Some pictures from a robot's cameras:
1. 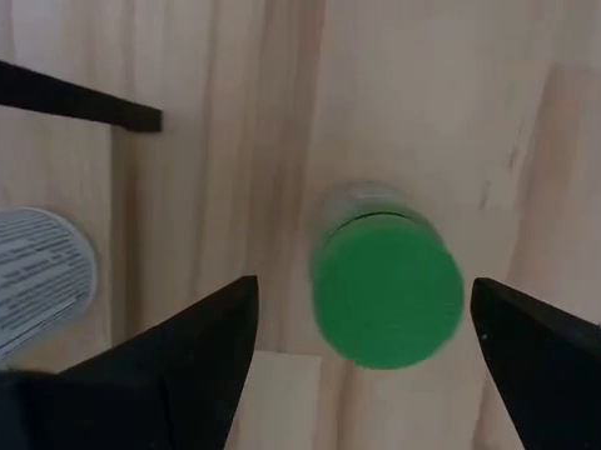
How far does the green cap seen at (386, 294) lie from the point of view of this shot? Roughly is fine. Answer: Approx. 0.11 metres
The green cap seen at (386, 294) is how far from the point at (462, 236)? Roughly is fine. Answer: Approx. 0.11 metres
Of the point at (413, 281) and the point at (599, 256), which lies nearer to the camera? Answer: The point at (413, 281)
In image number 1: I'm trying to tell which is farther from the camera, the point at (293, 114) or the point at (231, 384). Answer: The point at (293, 114)
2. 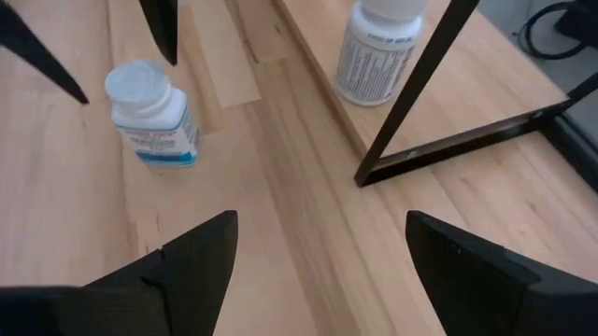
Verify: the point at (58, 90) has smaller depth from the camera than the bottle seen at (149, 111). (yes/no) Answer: No
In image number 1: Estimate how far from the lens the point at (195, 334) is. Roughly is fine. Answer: Approx. 0.07 metres
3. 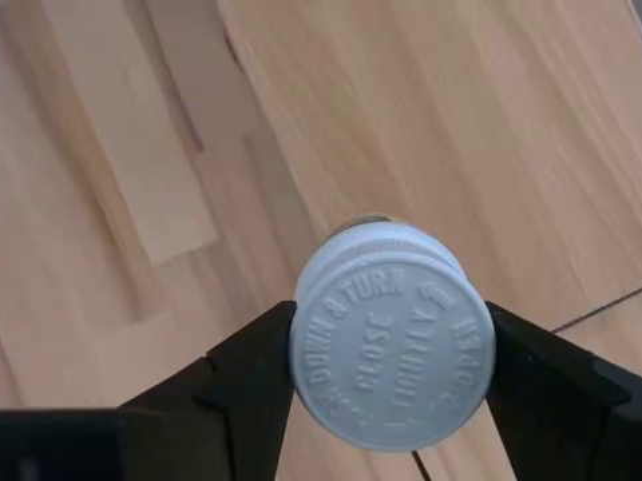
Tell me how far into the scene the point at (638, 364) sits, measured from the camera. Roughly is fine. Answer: Approx. 0.25 metres
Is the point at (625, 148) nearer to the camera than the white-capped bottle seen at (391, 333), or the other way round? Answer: The white-capped bottle seen at (391, 333)
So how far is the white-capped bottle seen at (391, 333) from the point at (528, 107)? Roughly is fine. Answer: Approx. 0.17 metres
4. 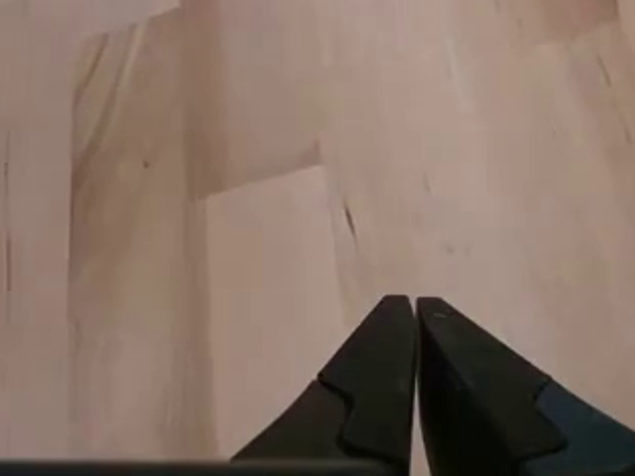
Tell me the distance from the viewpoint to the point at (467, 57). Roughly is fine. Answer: Approx. 0.19 metres
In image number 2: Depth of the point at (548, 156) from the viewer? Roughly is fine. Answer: Approx. 0.29 metres
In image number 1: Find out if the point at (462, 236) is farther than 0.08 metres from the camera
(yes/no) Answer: Yes
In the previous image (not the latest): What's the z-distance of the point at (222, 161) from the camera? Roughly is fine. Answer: Approx. 0.26 metres
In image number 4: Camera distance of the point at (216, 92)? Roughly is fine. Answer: Approx. 0.22 metres
